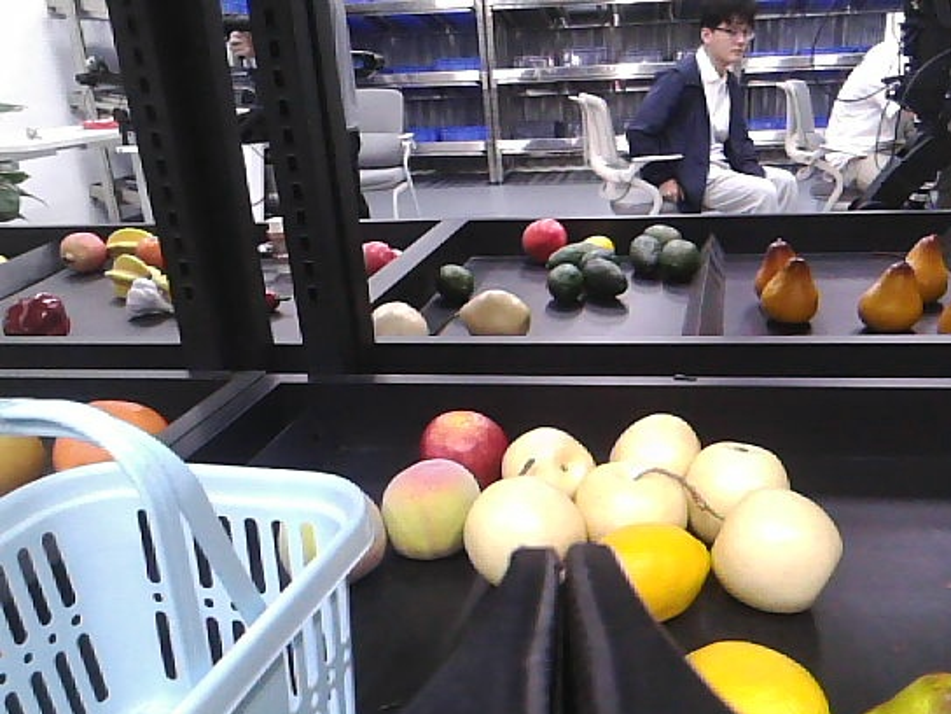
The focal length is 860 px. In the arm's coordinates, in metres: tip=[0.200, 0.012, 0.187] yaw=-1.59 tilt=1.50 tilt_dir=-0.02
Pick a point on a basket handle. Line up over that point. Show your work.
Basket handle: pixel (165, 482)
Spot straight below the gripper: below the image
Offset right in the image ≈ -0.131 m
Offset up in the image ≈ 0.160 m
Image right, in the arm's axes = (cos(yaw), sin(yaw)) = (cos(-1.59), sin(-1.59)) = (-0.019, -1.000)
Image up, in the arm's axes = (-sin(yaw), cos(yaw)) = (1.000, -0.019)
Move = offset right × image right + offset up × image up = -0.131 × (-0.019, -1.000) + 0.160 × (1.000, -0.019) = (0.162, 0.128) m
New position = tip + move = (0.200, 0.012) + (0.162, 0.128) = (0.362, 0.140) m
Distance to move = √(0.162² + 0.128²) = 0.206 m
Lined up before moving (within 0.02 m)? 0.206 ≥ 0.02, so no
